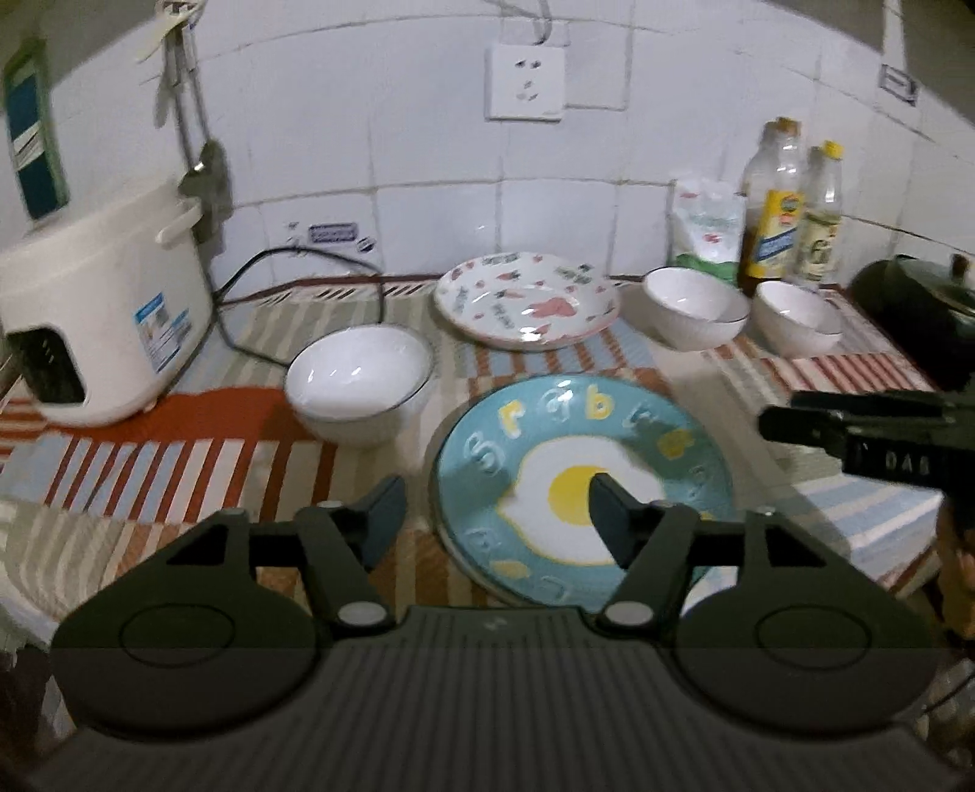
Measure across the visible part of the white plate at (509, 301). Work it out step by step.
Physical size: about 19.9 cm
Opposite edges: (435, 301), (618, 301)
Size in the image = 618 - 435 = 183 px
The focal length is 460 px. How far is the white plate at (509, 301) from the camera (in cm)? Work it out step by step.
Depth = focal length * physical size / size in the image = 460 * 19.9 / 183 = 50.0 cm
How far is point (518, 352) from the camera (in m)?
0.456
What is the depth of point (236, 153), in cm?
44.5
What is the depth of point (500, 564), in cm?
24.8
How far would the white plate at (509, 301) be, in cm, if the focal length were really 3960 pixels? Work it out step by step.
Depth = focal length * physical size / size in the image = 3960 * 19.9 / 183 = 430.6 cm
